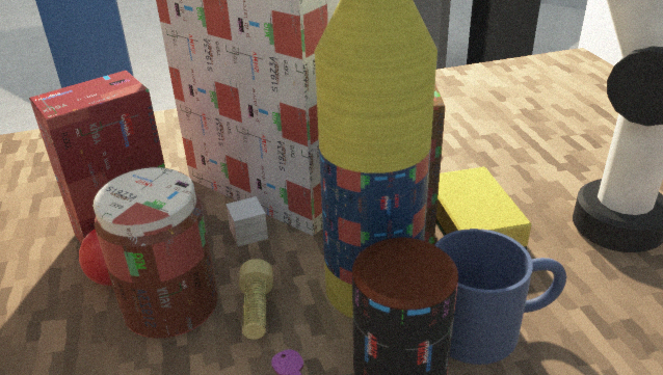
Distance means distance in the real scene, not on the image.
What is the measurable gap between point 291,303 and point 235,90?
8.47 inches

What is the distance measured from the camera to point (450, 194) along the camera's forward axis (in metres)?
0.64

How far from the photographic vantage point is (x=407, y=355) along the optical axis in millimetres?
433

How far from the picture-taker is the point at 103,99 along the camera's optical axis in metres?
0.56

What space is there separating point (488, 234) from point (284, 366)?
0.656 ft

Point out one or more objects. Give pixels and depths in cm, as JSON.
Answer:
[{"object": "can", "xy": [402, 320], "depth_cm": 41.4}, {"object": "key", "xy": [291, 368], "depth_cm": 49.8}, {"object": "sponge", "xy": [478, 206], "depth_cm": 62.0}, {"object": "mug", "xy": [493, 311], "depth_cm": 46.8}]

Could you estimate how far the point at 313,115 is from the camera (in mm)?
573

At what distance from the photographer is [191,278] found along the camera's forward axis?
50.6 cm

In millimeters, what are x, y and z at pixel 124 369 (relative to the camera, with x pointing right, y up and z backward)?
(-171, -150, -505)

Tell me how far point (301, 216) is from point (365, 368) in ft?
0.70

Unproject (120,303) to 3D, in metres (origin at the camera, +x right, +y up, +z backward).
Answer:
(-0.181, -0.099, -0.521)

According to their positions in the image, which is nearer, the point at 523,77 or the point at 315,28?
the point at 315,28

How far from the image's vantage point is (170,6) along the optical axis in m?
0.61

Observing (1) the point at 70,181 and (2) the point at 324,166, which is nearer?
(2) the point at 324,166

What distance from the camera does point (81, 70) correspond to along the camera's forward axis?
2625 millimetres

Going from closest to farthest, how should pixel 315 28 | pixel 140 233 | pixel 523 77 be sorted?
pixel 140 233 → pixel 315 28 → pixel 523 77

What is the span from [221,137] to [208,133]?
0.02m

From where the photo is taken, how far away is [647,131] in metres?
0.55
